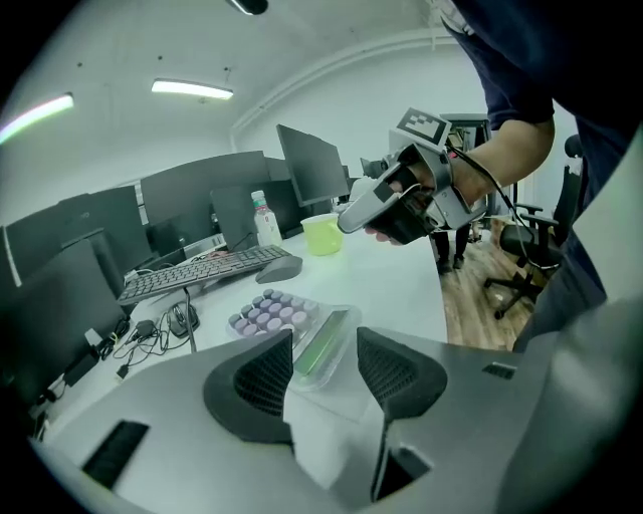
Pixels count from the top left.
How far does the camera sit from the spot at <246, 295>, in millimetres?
265 millimetres or so.
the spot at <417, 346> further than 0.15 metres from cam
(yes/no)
no
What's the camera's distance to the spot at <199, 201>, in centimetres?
About 53.7 centimetres from the camera.
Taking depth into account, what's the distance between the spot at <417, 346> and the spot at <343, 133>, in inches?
About 107.6 inches.
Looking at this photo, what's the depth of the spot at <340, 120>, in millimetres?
Estimated at 1898 millimetres.
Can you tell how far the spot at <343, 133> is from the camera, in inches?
Maybe 77.5 inches.
